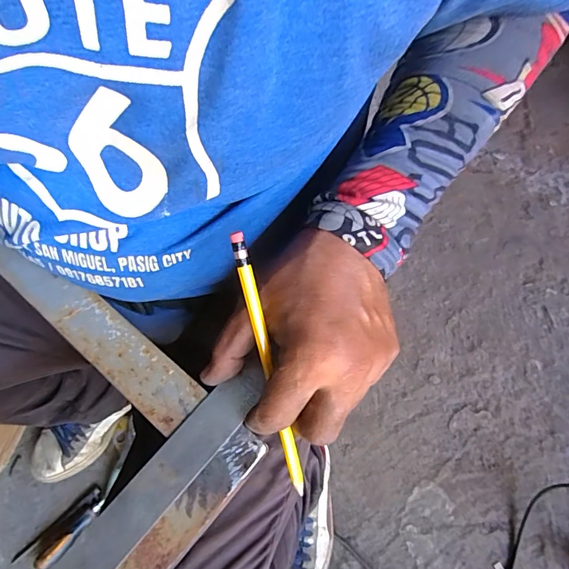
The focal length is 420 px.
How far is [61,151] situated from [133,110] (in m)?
0.060

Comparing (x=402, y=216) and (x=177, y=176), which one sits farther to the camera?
(x=402, y=216)

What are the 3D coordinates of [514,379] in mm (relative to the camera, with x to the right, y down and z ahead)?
(396, 166, 743)

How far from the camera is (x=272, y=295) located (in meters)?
0.241

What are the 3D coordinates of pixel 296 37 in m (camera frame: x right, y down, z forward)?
(0.004, -0.093, 0.164)

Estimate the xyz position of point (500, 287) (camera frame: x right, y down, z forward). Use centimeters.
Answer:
(41.0, 0.7, 82.4)

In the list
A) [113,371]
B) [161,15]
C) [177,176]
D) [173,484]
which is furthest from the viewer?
[113,371]

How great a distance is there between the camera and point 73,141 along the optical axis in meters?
0.207

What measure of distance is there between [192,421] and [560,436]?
0.689 metres

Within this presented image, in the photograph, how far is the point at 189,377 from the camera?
274 millimetres

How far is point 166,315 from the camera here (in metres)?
0.327

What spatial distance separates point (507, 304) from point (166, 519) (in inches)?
29.68

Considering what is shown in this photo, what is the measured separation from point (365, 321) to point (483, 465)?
0.593m

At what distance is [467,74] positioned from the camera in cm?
26.2

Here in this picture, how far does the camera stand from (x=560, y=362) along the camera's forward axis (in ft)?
2.472

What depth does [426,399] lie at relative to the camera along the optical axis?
73.7 centimetres

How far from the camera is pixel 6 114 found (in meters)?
0.179

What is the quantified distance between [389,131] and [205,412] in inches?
8.25

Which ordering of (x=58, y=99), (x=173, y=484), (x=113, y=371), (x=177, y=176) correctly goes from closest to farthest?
(x=58, y=99) → (x=177, y=176) → (x=173, y=484) → (x=113, y=371)

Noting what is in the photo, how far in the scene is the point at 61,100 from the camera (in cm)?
17.7

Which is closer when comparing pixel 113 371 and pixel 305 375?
pixel 305 375

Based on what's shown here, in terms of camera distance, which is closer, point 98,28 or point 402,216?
point 98,28

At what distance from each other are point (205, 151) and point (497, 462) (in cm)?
71.5
